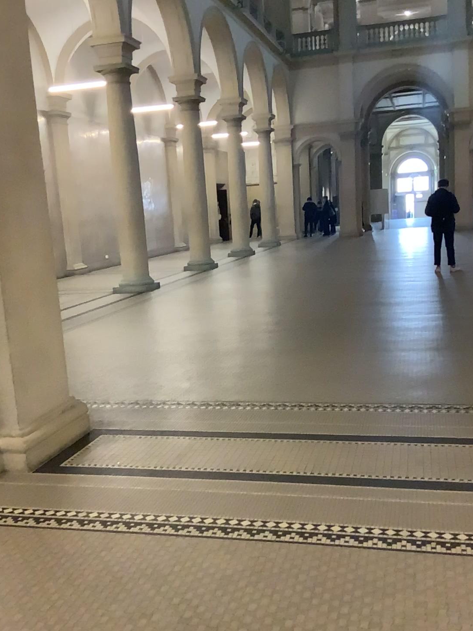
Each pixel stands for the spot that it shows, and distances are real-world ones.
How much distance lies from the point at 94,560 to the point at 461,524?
66.3 inches

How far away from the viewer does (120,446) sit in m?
4.55

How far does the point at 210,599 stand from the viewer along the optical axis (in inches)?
106

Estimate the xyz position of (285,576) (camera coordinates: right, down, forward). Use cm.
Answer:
(20, 108, 284)

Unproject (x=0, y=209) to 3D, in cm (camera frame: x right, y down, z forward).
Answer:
(-142, -64, 415)

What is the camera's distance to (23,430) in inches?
171

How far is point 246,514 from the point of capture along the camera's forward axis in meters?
3.44

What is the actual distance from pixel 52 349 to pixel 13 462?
86 cm

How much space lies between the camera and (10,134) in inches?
166

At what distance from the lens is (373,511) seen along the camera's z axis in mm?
3363

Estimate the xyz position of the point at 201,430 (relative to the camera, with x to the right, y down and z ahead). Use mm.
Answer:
(-242, 792, 4742)

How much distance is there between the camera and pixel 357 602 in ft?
8.58

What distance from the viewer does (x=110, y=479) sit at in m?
4.04

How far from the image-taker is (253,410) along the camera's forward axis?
4.98 metres
